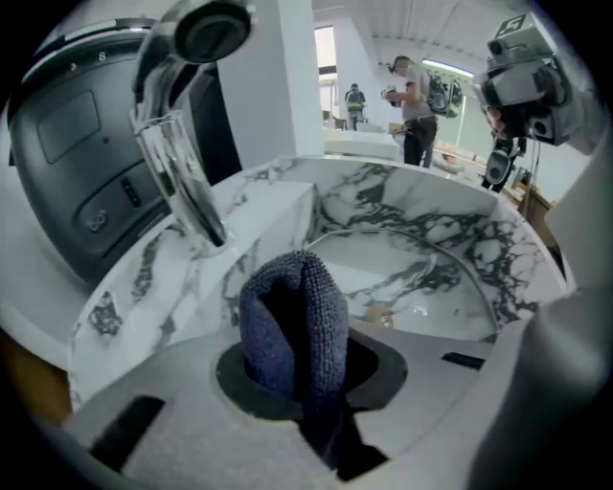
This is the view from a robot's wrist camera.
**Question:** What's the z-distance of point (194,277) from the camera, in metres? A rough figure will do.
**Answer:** Point (194,277) lies at roughly 0.12 m from the camera.

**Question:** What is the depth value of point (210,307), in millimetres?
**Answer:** From where the picture was taken, point (210,307) is about 110 mm away.

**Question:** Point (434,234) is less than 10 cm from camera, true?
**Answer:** No.

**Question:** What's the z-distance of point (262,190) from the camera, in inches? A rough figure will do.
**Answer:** From the lens, point (262,190) is about 10 in away.

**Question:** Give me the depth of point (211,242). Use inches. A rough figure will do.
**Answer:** In this image, the depth of point (211,242) is roughly 5 in.

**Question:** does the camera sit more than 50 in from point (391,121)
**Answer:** Yes.

